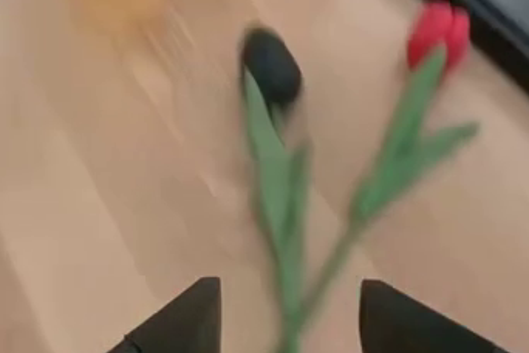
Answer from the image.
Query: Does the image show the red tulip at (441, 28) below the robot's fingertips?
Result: no
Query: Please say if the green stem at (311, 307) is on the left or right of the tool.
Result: right
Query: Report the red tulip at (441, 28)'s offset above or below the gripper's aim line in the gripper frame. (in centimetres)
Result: up: 5.2
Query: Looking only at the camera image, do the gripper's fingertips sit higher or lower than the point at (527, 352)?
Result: higher
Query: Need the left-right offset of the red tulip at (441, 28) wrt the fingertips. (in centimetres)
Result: right: 9.8
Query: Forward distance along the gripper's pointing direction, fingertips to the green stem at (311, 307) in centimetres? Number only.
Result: 9.2
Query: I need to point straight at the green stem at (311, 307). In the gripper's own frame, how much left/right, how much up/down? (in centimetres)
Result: right: 1.7; down: 6.0
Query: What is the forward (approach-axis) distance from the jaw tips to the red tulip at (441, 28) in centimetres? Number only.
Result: 20.1
